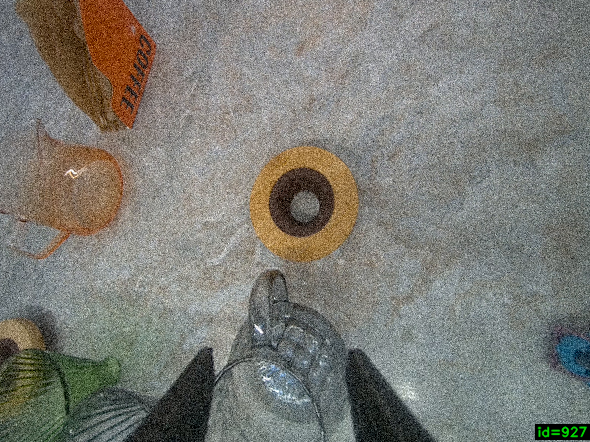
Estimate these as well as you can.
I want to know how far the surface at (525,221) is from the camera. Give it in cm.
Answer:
~21.7 centimeters
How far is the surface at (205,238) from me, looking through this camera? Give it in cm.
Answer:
~27.1 centimeters
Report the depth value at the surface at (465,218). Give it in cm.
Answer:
~22.6 centimeters
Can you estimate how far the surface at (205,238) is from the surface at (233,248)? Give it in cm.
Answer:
~3.5 centimeters
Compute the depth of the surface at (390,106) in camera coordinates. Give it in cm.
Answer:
~25.0 centimeters
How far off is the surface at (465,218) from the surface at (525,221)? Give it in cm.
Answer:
~4.2 centimeters
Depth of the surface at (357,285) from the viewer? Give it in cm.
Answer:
~23.6 centimeters
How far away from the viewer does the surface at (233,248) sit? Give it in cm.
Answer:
~26.3 centimeters
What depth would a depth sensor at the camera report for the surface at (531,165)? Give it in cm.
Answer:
~22.1 centimeters
